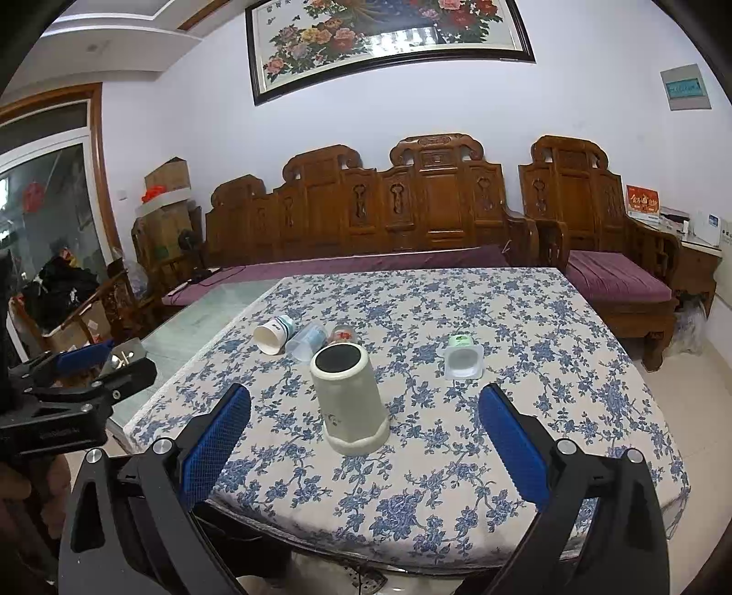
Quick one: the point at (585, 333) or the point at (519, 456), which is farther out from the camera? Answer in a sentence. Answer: From the camera's viewpoint, the farther of the point at (519, 456) and the point at (585, 333) is the point at (585, 333).
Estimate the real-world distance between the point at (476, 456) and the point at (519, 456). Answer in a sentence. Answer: The real-world distance between the point at (476, 456) and the point at (519, 456) is approximately 278 millimetres.
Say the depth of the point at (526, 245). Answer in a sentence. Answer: Along the camera's viewing axis, the point at (526, 245) is 893 millimetres out.
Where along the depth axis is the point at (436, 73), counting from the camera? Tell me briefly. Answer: The depth at the point at (436, 73) is 1135 millimetres.
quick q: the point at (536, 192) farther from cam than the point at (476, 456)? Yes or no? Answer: Yes.
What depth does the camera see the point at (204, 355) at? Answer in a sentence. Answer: The point at (204, 355) appears at a camera distance of 617 millimetres.
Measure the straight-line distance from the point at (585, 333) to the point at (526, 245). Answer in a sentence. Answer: Going straight from the point at (585, 333) to the point at (526, 245) covers 538 millimetres.
